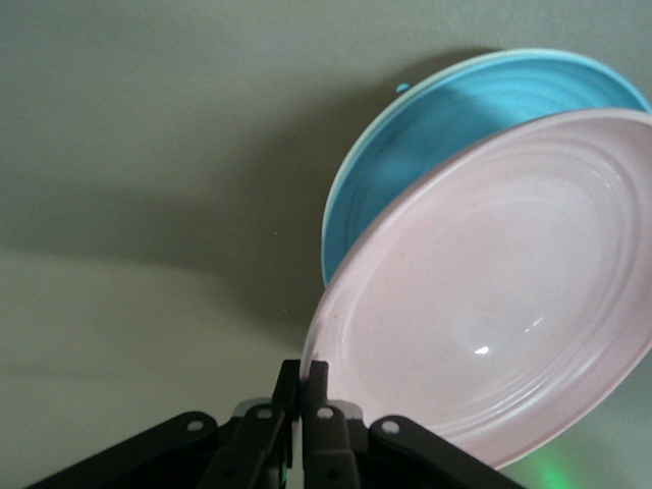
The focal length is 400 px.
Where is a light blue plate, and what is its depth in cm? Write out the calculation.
Position in the image: (487, 94)
Edge pixels: (326, 207), (600, 63)
Size in pixels = √((600 − 326)² + (207 − 63)²) = 310 px
Physical size ≈ 14.5 cm
Depth = focal length × physical size ÷ size in pixels = 400 × 14.5 ÷ 310 = 18.7 cm
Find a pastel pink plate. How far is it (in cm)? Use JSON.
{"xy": [485, 313], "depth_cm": 19.5}
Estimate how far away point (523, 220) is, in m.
0.17
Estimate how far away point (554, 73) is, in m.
0.19
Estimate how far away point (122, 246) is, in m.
0.24
